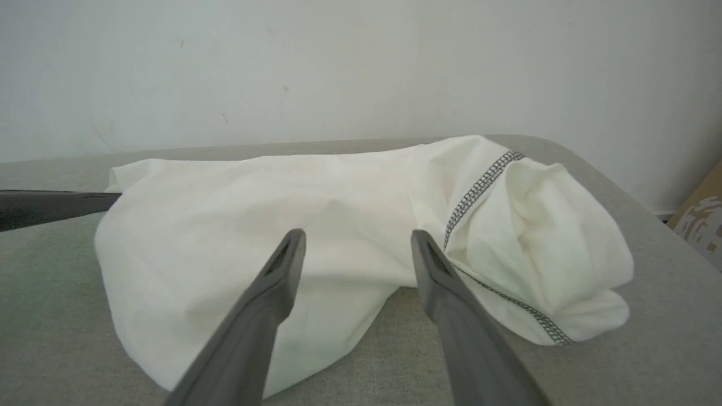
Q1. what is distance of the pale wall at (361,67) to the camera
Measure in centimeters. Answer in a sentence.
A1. Relative to the camera, the pale wall at (361,67) sits at a depth of 45 centimeters.

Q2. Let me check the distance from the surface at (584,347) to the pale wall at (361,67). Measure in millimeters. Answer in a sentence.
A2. The straight-line distance between the surface at (584,347) and the pale wall at (361,67) is 438 millimeters.

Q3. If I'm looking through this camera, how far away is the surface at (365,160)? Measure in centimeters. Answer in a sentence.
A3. The range from the camera to the surface at (365,160) is 26 centimeters.

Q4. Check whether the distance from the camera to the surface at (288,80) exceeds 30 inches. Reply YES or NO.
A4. NO.

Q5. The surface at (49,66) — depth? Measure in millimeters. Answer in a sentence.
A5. From the viewpoint of this photo, the surface at (49,66) is 445 millimeters away.

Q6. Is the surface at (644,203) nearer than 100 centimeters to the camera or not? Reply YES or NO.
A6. YES.

